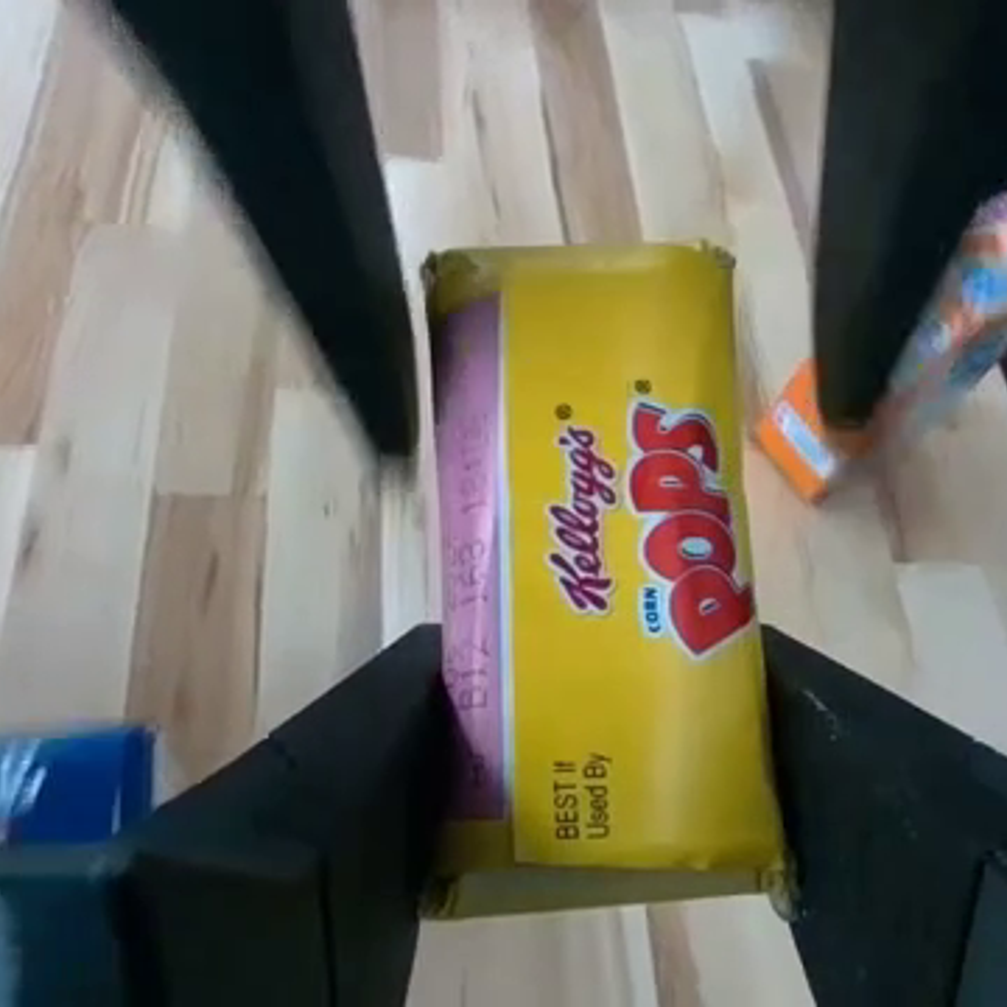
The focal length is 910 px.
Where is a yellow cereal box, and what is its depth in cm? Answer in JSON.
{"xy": [600, 627], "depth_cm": 8.5}
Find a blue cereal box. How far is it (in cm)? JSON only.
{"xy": [20, 787], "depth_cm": 17.9}
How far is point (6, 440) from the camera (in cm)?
34.8
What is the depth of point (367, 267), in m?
0.09
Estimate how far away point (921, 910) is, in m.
0.06
